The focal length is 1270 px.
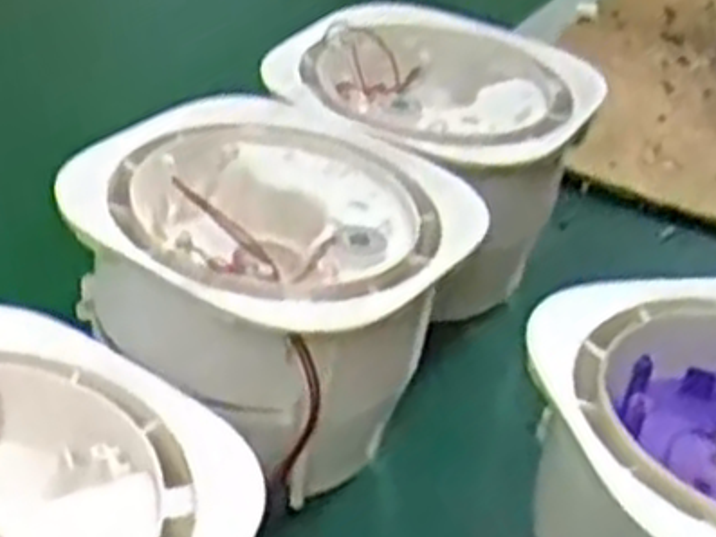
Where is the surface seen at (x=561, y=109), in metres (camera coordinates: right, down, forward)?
(0.095, -0.075, 0.603)

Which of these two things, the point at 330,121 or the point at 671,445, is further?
the point at 330,121

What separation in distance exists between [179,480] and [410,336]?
150 millimetres

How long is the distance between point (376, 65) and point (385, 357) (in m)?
0.196

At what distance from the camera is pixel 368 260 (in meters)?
0.455

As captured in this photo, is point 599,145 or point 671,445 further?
point 599,145

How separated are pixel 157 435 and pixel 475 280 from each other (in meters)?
0.258

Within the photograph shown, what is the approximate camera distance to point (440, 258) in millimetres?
466

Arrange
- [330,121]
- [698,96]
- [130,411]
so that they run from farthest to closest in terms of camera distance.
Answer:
1. [698,96]
2. [330,121]
3. [130,411]

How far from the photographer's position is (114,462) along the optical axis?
353mm

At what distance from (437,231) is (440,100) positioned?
18.1 cm

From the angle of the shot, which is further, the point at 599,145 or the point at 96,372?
the point at 599,145

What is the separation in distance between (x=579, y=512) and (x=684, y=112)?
0.534 metres

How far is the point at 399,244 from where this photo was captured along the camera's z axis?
1.536 ft

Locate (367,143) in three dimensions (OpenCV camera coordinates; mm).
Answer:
(4, -52, 526)

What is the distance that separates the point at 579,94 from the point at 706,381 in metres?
0.199

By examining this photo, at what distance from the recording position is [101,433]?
37.0 cm

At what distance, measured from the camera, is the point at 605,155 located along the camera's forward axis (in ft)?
2.539

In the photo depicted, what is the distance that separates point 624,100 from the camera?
0.848 metres

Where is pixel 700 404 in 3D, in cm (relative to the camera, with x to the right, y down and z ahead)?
(11.8, 4.7, 44.7)

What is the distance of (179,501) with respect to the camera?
0.343 metres

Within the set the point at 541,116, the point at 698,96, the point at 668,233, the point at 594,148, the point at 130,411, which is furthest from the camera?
the point at 698,96

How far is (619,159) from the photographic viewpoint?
2.534 ft
